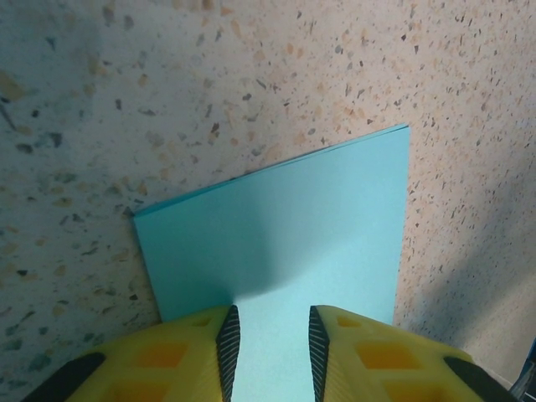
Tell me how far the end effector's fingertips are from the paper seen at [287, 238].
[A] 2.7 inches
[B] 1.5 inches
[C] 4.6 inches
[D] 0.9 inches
D
